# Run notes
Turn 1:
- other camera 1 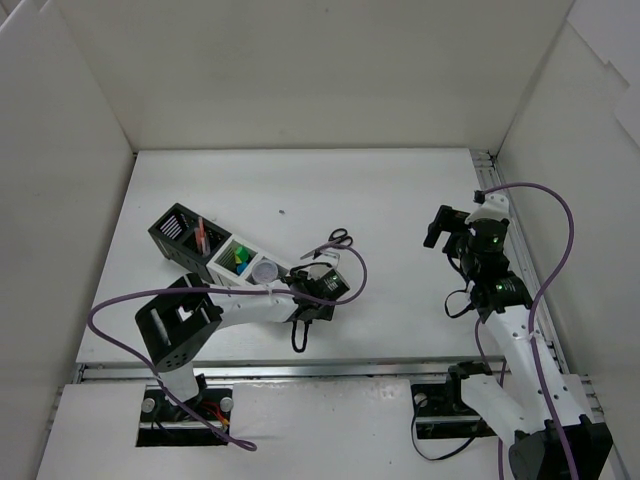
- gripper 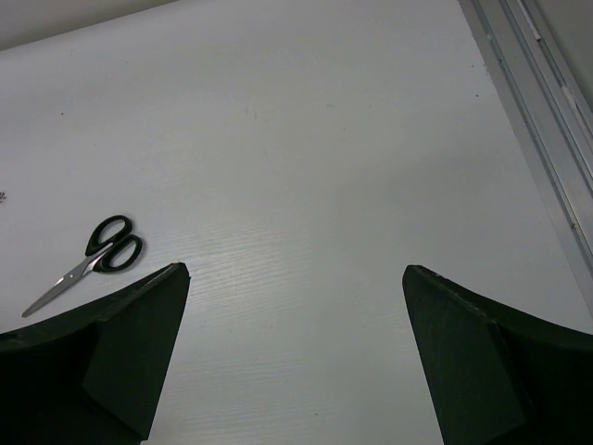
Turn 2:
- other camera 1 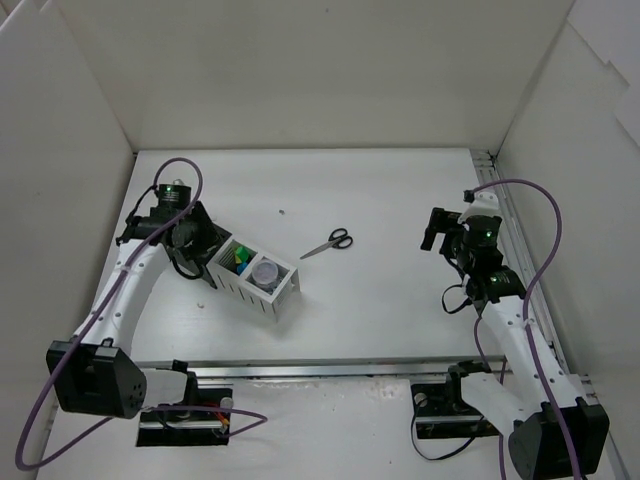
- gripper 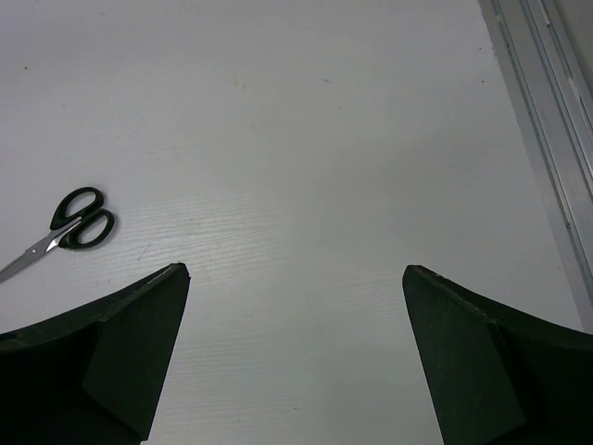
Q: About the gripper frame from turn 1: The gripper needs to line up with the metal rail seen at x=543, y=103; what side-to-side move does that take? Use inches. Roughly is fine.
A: 10 inches to the right
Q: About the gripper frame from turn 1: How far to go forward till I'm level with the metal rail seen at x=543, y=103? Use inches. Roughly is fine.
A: Roughly 10 inches
